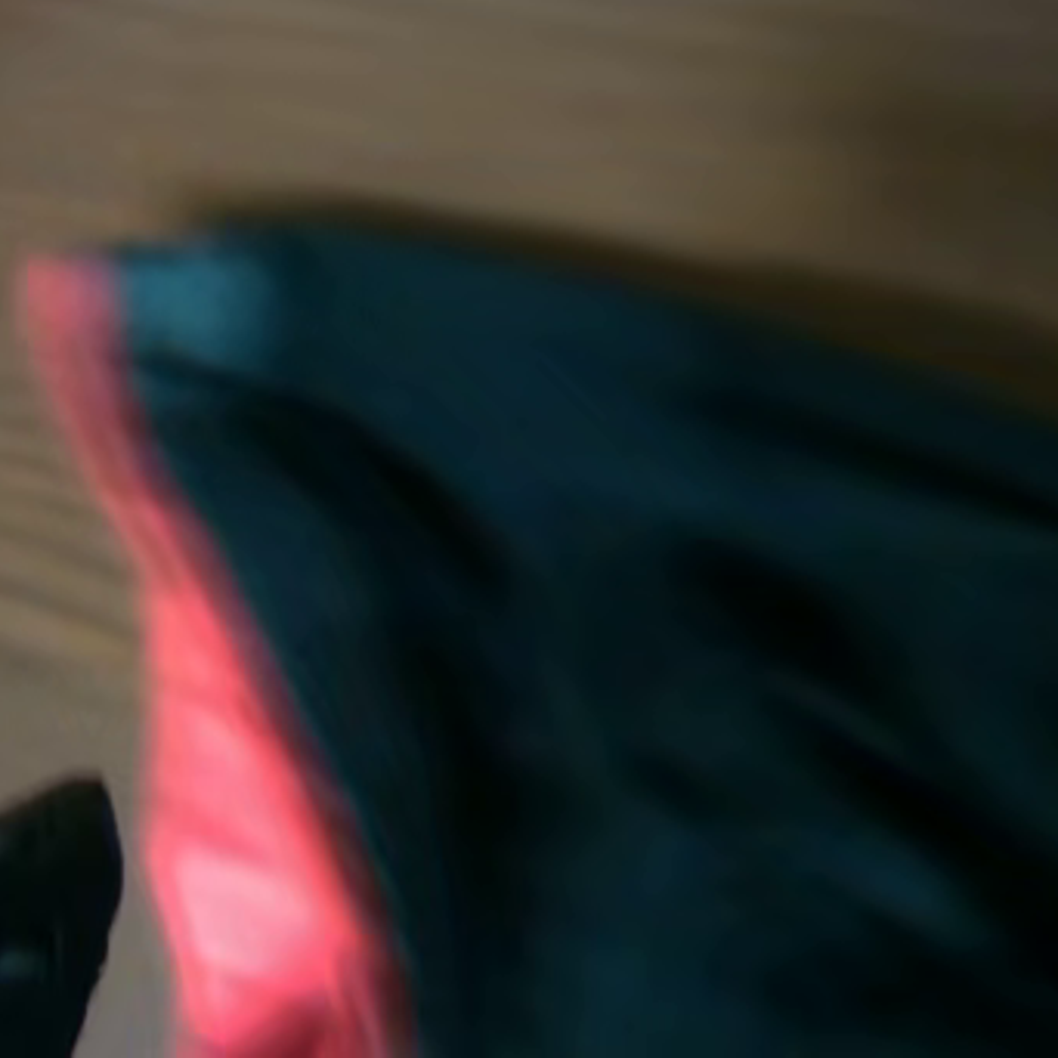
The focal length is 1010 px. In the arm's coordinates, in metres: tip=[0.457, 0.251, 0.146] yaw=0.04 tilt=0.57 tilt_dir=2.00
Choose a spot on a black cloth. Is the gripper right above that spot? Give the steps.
Black cloth: at (762, 645)
Spot straight below the gripper: (763, 700)
Gap right in the image ≈ 0.000 m
Gap up in the image ≈ 0.013 m
Image right, in the arm's axes = (cos(yaw), sin(yaw)) = (cos(0.04), sin(0.04)) = (0.999, 0.040)
Image up, in the arm's axes = (-sin(yaw), cos(yaw)) = (-0.040, 0.999)
Move = gap right × image right + gap up × image up = 0.000 × (0.999, 0.040) + 0.013 × (-0.040, 0.999) = (-0.001, 0.013) m
Goal = tip + move = (0.457, 0.251) + (-0.001, 0.013) = (0.456, 0.264) m
Length of the move = √((-0.001)² + 0.013²) = 0.013 m
Lined up (within 0.02 m)? 0.013 < 0.02, so yes
